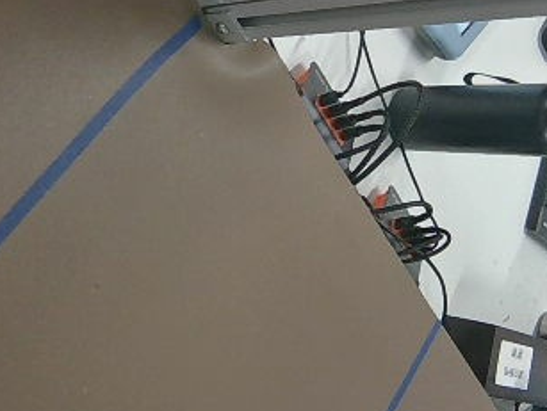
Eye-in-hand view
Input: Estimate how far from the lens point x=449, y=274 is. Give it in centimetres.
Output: 99.8
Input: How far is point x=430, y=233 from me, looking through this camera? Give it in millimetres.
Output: 868
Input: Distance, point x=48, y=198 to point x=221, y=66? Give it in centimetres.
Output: 16.0
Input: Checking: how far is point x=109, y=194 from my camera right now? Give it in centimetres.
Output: 52.8
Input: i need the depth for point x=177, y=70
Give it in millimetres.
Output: 555
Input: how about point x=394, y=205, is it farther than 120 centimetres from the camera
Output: No
